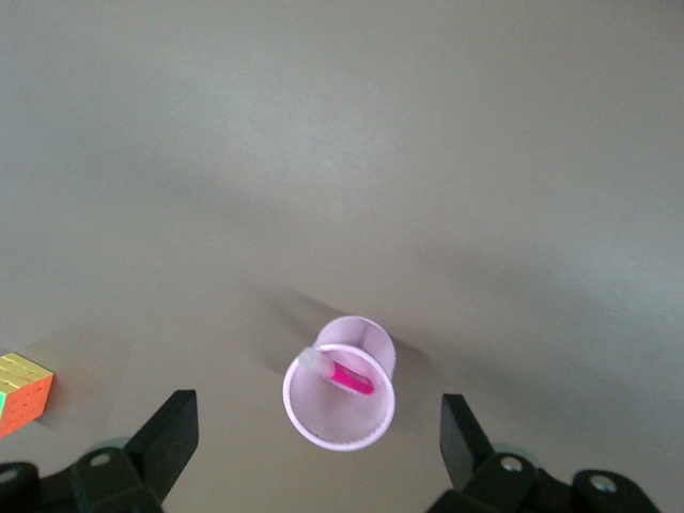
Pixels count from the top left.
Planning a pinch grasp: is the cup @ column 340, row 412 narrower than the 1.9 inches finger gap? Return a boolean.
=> false
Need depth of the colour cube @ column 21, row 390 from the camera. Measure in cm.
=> The distance from the camera to the colour cube @ column 21, row 390 is 45.0 centimetres.
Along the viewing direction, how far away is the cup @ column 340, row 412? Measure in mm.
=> In camera coordinates, the cup @ column 340, row 412 has a depth of 382 millimetres.
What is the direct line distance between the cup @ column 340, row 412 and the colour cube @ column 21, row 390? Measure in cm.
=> A straight line from the cup @ column 340, row 412 to the colour cube @ column 21, row 390 would be 35.6 centimetres long.
